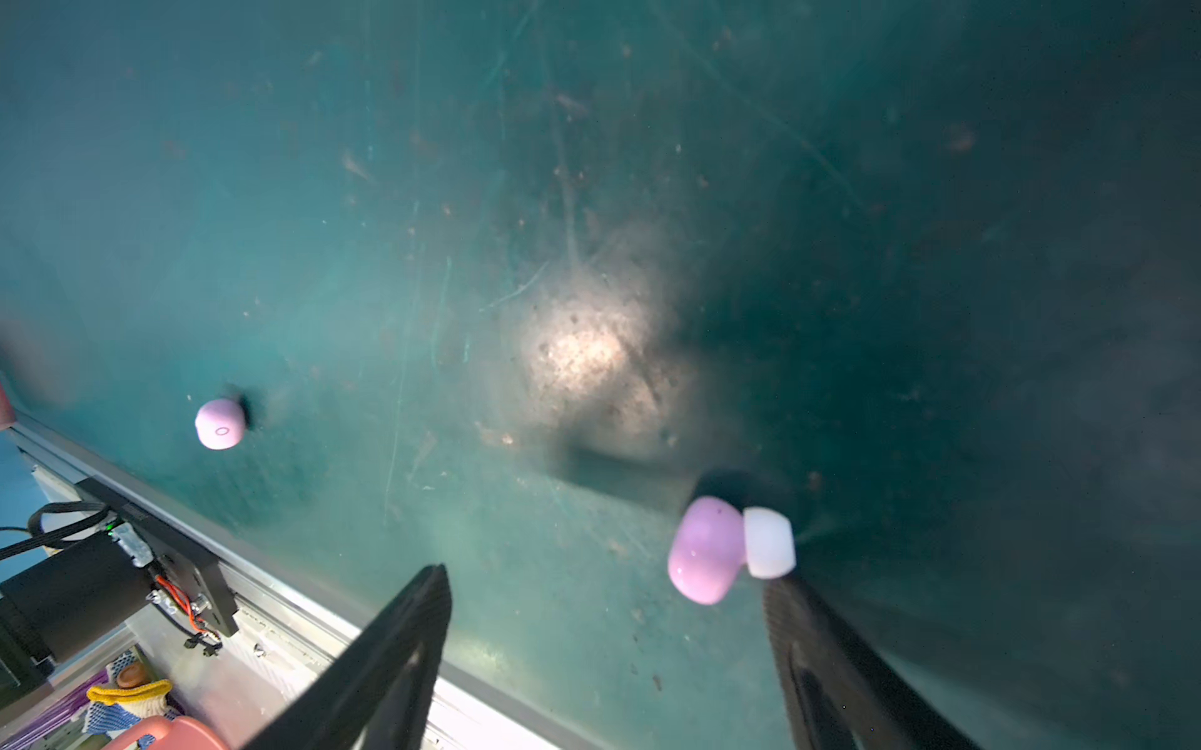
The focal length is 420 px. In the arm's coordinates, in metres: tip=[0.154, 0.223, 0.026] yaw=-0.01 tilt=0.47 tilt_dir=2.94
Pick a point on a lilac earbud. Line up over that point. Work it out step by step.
Lilac earbud: pixel (219, 417)
Where the gripper would land: (629, 525)
Gap right in the picture ≈ -0.178 m
Gap up in the picture ≈ -0.011 m (as if seen from straight overhead; perspective puts the point's pixel above the landing spot)
Picture right, in the arm's axes = (cos(yaw), sin(yaw)) = (cos(-0.01), sin(-0.01)) = (1.000, -0.010)
Picture up, in the arm's axes = (-sin(yaw), cos(yaw)) = (0.010, 1.000)
Move = gap right * picture right + gap up * picture up = -0.178 * (1.000, -0.010) + (-0.011) * (0.010, 1.000) = (-0.178, -0.009) m
Goal = tip + move = (0.154, 0.223) + (-0.178, -0.009) = (-0.024, 0.214) m
Distance to move = sqrt((-0.178)^2 + (-0.009)^2) = 0.178 m
Lined up before the move (within 0.02 m)? 0.178 >= 0.02, so no
